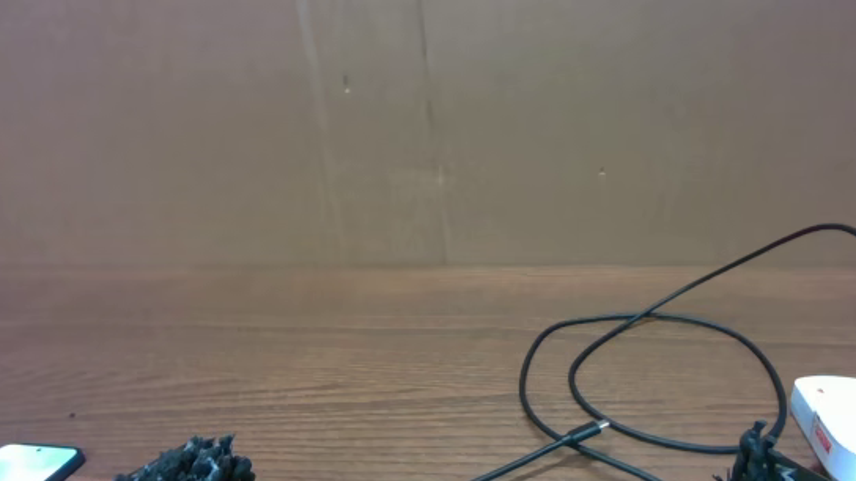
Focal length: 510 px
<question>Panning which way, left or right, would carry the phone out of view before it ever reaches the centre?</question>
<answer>Right</answer>
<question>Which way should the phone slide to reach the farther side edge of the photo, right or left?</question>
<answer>Right</answer>
